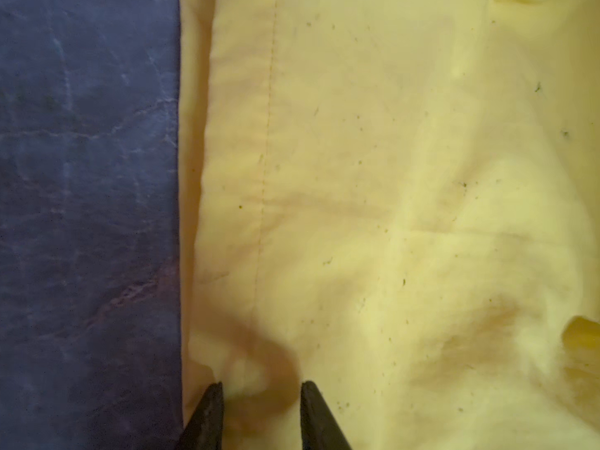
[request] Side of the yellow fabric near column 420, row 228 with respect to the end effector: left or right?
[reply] That's right.
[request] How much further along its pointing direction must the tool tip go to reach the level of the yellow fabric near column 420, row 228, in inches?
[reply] 1.6 inches in the pointing direction.
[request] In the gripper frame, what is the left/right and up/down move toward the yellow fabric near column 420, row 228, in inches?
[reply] Shift 2.6 inches to the right and 1.6 inches up.
